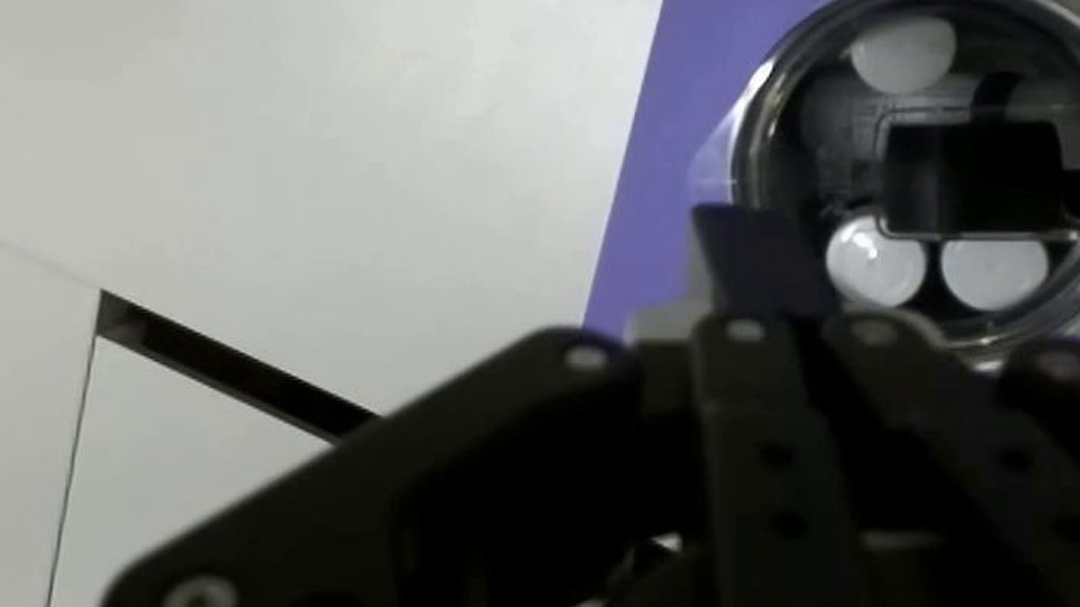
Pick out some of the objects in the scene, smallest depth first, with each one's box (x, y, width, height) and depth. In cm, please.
- white round tablet: [847, 16, 110, 78], 23.9 cm
- white round tablet: [939, 239, 110, 72], 24.4 cm
- white round tablet: [825, 214, 102, 93], 25.0 cm

